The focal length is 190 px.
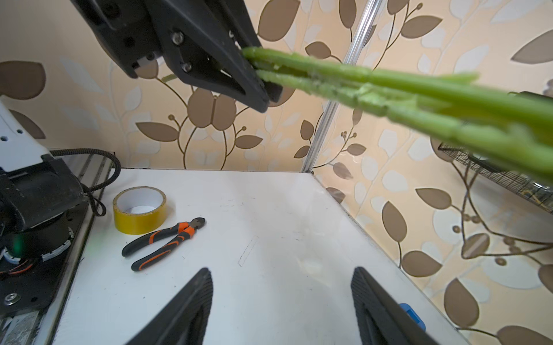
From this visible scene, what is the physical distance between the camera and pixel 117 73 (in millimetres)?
515

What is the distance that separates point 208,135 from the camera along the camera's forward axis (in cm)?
70.0

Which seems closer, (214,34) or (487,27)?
(214,34)

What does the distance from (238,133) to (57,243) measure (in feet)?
1.748

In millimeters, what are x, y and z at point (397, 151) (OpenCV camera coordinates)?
(372, -52, 618)

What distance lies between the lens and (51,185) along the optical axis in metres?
0.271

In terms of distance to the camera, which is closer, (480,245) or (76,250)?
(76,250)

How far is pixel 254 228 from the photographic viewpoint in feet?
1.711

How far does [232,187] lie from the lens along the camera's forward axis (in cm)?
65.0

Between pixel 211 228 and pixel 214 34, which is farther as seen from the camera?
pixel 211 228

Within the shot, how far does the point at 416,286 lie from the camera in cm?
53.4

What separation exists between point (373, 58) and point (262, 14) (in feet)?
1.393

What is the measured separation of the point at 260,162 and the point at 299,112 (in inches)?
10.30

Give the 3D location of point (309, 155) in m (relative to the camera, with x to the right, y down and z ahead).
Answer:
(0.138, -0.064, 0.949)

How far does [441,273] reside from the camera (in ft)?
1.661

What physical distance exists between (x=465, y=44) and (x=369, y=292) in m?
0.697

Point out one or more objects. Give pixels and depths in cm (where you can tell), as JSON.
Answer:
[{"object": "yellowish-tan tape ring", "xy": [141, 222]}, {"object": "orange-handled pliers", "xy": [185, 231], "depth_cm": 42.8}]

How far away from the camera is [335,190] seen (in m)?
0.828
